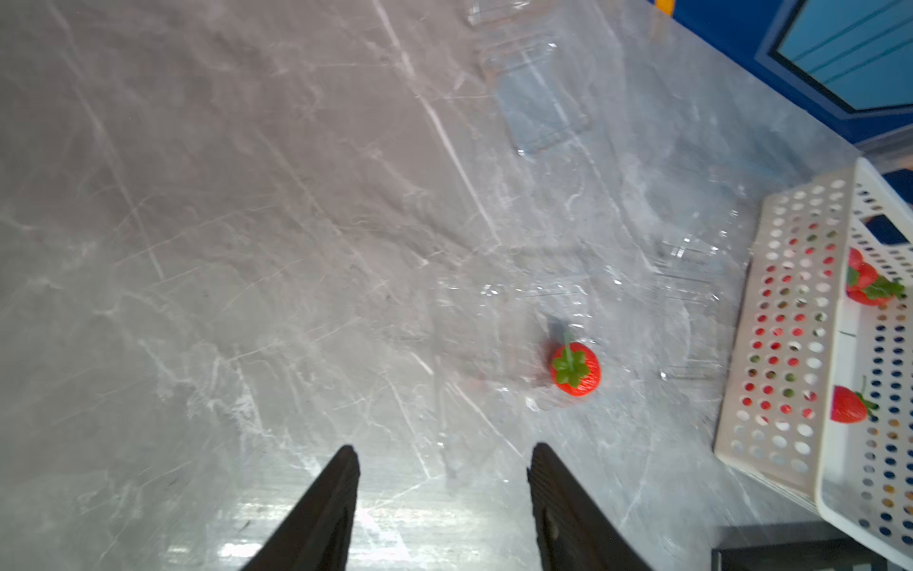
The left/right displacement of the white basket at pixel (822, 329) relative to the tool tip is thirty-six centimetres right.
Along the gripper's pointing direction, the strawberry at pixel (575, 369) lies ahead of the fingertips by thirteen centimetres.
The side-to-side move that centers the gripper on the strawberry at pixel (575, 369) is ten centimetres right.
